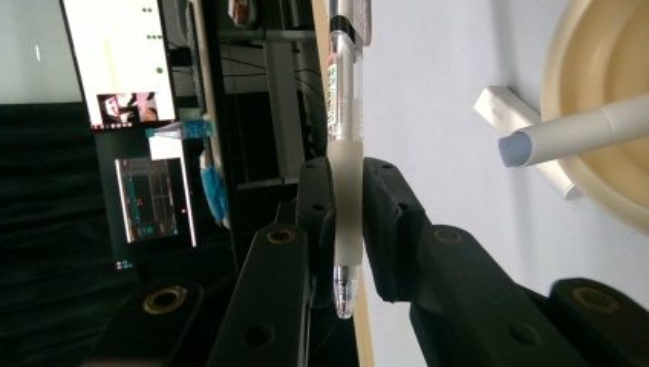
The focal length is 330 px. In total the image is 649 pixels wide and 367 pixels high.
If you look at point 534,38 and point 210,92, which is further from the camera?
point 210,92

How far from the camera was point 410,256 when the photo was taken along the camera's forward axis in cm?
7.9

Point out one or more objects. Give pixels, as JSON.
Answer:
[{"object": "clear pen", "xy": [342, 153]}]

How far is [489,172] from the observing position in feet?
0.85

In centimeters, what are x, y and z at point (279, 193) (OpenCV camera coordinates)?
(-22.2, 4.7, 163.2)

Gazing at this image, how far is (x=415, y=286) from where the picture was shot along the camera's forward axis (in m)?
0.08

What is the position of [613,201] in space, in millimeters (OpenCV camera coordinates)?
(92, 6, 105)

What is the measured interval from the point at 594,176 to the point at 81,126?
6.441ft

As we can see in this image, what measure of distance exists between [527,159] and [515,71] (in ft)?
0.51

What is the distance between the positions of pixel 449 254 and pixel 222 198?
3.677 ft

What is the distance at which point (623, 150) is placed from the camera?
0.12 meters

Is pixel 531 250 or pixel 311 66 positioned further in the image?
pixel 311 66

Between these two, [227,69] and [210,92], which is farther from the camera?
[227,69]

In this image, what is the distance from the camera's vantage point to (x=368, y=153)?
422 millimetres

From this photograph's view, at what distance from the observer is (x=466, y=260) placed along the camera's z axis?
65 mm

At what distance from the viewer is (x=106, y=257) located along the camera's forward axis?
1.63 meters

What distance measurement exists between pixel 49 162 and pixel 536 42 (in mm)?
1943

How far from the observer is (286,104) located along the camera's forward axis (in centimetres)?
172.5
